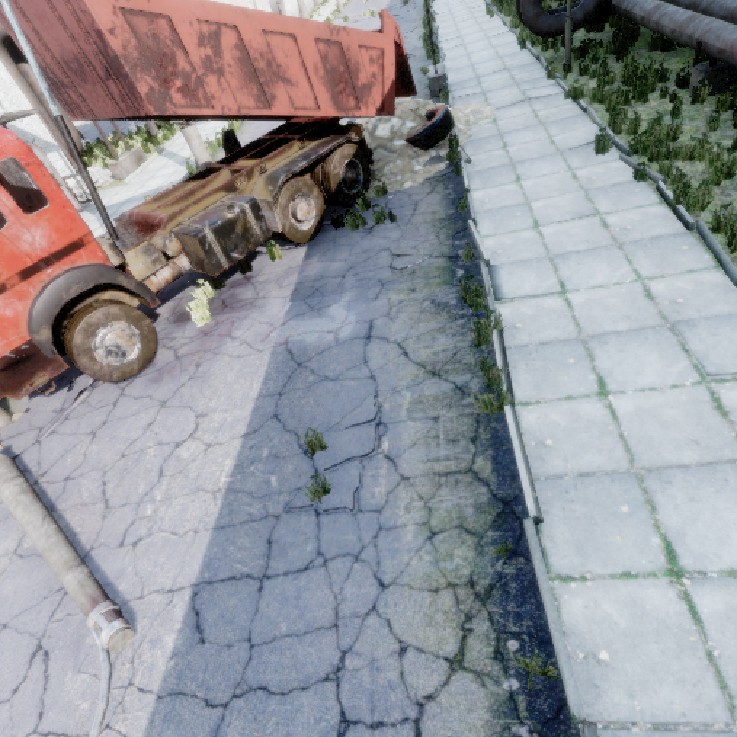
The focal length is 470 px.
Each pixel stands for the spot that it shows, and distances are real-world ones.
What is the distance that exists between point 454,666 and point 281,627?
5.19 feet

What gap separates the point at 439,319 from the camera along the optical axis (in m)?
6.89

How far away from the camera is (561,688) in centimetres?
337

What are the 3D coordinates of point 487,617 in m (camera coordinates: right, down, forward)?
(1.00, 2.07, 3.84)

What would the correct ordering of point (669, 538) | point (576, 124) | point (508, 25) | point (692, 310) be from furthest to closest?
1. point (508, 25)
2. point (576, 124)
3. point (692, 310)
4. point (669, 538)

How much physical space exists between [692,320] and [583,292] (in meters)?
1.38

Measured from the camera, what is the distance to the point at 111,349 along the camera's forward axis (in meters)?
7.35

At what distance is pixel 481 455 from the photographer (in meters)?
4.99

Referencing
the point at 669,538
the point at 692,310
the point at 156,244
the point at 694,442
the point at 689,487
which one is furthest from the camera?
the point at 156,244

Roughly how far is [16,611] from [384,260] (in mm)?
7076

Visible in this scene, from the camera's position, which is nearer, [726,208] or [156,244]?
[726,208]

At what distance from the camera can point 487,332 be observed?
615 cm

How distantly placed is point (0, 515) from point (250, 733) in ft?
15.8

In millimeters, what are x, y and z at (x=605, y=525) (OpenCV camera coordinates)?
(2130, 1412, 4126)

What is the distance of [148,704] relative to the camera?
405cm

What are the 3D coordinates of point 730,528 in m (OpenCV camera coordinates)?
(3.04, 1.35, 3.84)

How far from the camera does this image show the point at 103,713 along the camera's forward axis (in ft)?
12.9

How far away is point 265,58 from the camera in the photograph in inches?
305

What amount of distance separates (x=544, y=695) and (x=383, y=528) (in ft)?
6.25

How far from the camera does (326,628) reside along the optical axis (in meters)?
4.12

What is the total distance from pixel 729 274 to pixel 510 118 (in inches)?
328

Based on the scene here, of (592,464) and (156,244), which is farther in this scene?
(156,244)

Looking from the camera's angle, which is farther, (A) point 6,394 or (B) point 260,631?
(A) point 6,394
